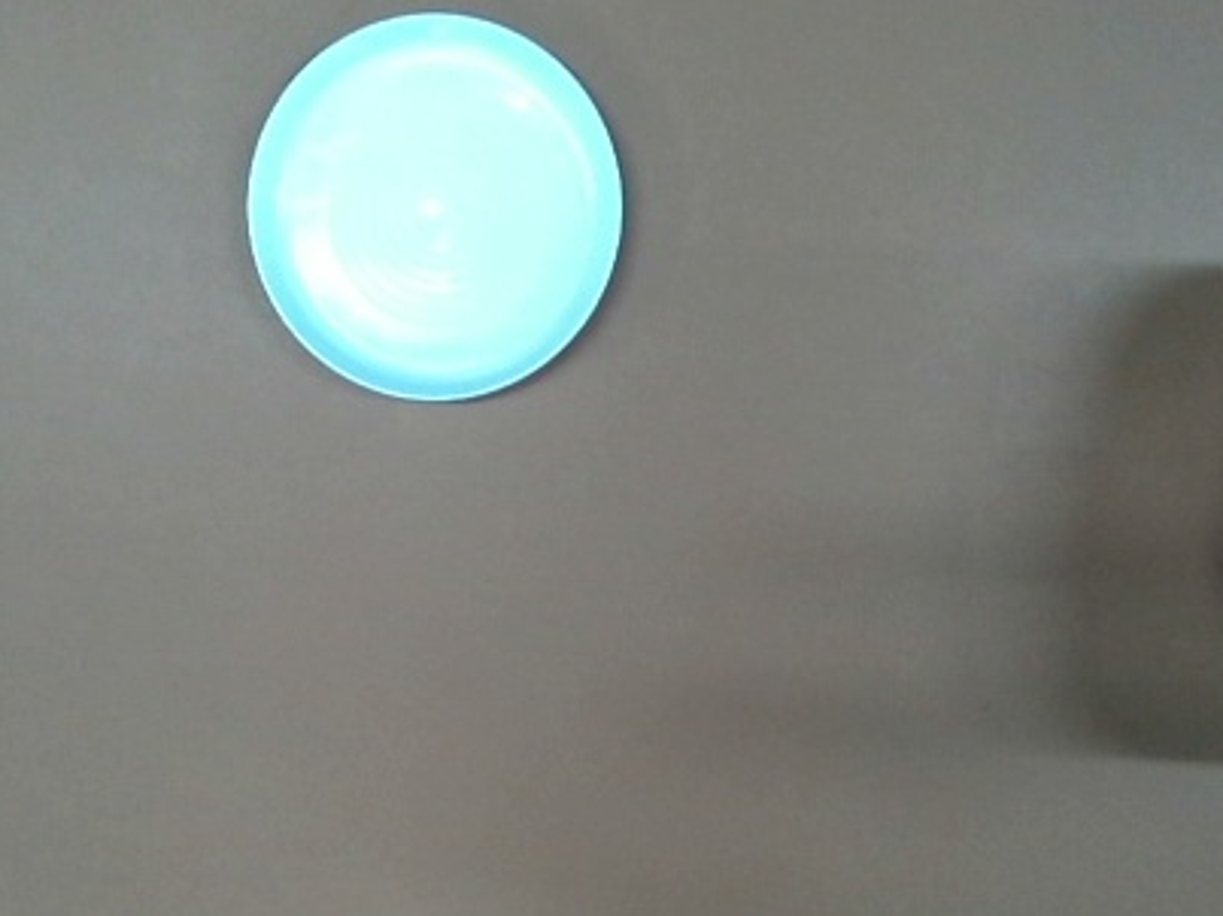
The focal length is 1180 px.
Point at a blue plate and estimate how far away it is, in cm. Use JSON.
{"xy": [438, 204], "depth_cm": 58.4}
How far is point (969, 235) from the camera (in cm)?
58.7
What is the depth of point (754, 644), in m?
0.624
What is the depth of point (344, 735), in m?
0.639
